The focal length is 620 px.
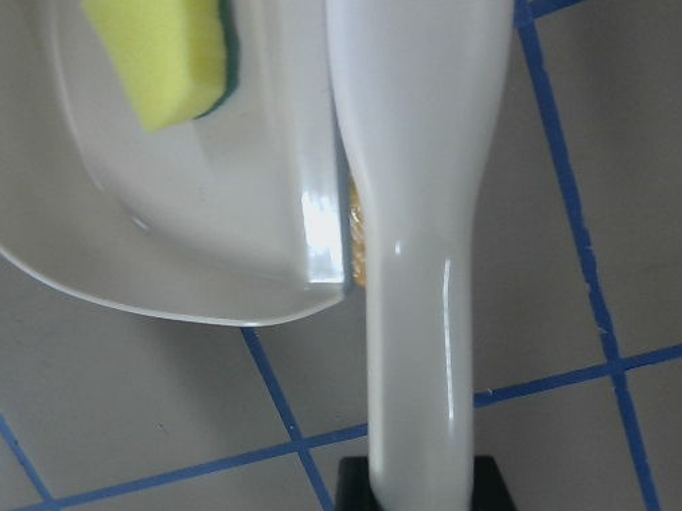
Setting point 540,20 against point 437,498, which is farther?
point 540,20

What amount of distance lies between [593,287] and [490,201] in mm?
91

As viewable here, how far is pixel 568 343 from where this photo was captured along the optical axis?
0.42 m

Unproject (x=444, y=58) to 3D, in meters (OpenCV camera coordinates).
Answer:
(0.021, -0.039, 0.124)

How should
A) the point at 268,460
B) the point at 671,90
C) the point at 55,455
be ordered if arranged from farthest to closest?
the point at 55,455 > the point at 268,460 > the point at 671,90

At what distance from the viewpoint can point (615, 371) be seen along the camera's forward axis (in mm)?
419

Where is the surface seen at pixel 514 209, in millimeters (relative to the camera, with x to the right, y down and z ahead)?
(111, -30, 395)

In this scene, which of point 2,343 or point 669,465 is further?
point 2,343

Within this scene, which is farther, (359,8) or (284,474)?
(284,474)

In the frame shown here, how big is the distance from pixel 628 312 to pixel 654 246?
0.05 m

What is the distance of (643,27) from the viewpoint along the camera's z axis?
13.66 inches

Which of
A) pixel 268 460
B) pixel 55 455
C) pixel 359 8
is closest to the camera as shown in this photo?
pixel 359 8

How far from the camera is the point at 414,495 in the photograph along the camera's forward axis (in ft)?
0.43

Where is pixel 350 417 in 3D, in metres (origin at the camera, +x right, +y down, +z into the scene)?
(0.007, 0.123, 0.470)

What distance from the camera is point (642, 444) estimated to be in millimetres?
434

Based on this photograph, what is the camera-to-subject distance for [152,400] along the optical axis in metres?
0.50

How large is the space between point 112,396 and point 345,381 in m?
0.19

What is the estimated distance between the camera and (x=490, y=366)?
43.4 cm

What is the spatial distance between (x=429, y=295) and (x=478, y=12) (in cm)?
5.8

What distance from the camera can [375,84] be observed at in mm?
128

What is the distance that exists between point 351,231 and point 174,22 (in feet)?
0.42

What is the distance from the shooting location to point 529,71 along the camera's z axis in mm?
366

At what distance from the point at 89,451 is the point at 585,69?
1.561ft
